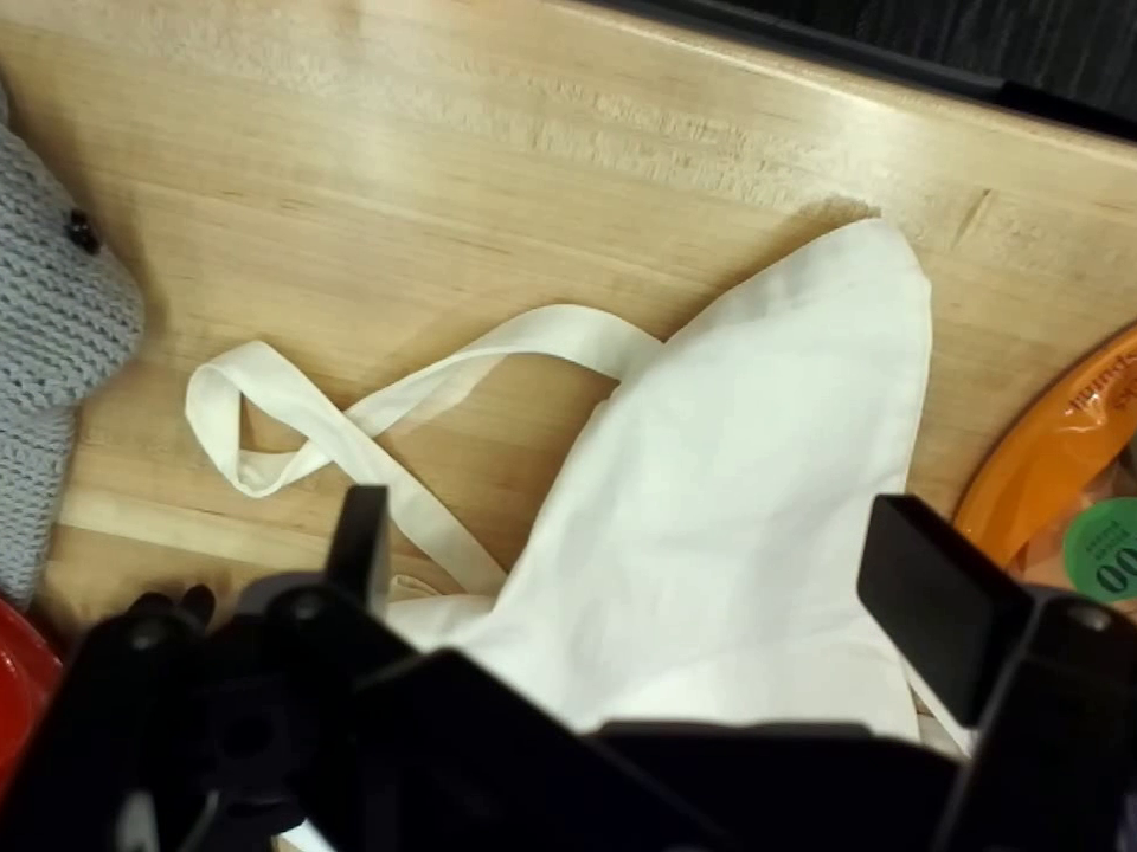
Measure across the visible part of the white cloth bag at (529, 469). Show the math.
Real size ~ 30.1 cm
Endpoints: (214, 461), (904, 479)
Size in the image = sqrt((904 - 214)**2 + (479 - 461)**2) = 690 px
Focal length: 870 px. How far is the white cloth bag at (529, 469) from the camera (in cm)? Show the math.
Depth = focal length * real size / size in the image = 870 * 30.1 / 690 = 38.0 cm
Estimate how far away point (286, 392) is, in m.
0.36
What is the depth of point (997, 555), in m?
0.38
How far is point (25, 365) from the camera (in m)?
0.35
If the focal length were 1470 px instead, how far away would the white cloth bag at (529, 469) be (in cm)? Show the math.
Depth = focal length * real size / size in the image = 1470 * 30.1 / 690 = 64.1 cm
